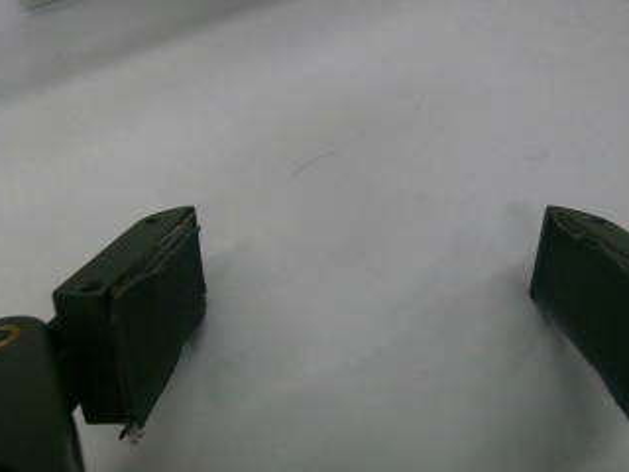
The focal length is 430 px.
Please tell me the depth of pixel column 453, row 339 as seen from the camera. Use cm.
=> 9.7 cm, roughly.
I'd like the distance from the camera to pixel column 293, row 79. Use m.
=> Approximately 0.135 m.
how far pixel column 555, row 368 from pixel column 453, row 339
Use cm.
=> They're about 2.4 cm apart.
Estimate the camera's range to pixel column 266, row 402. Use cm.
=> It's 9.4 cm away.
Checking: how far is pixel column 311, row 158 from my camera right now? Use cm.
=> It's 12.2 cm away.
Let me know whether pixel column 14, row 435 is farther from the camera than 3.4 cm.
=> Yes.
